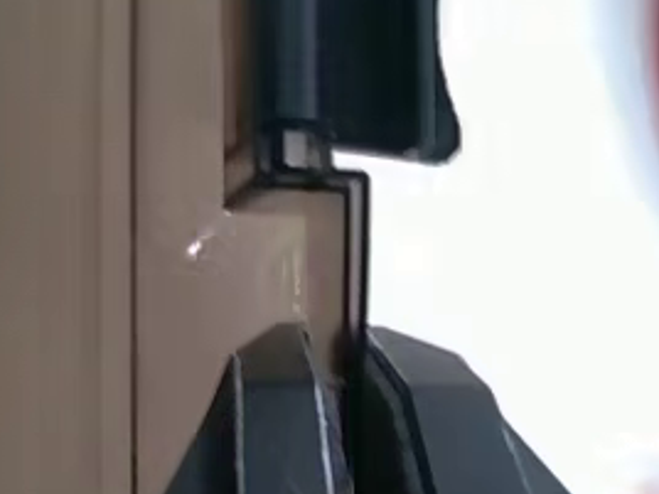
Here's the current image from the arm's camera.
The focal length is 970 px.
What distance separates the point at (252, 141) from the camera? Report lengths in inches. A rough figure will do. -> 4 inches
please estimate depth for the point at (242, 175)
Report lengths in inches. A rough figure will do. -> 4 inches
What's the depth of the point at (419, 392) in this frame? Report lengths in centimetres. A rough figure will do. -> 8 centimetres
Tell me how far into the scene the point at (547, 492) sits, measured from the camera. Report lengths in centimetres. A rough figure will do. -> 7 centimetres
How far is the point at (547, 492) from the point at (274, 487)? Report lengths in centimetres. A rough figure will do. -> 2 centimetres
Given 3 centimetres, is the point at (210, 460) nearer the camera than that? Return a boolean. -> false
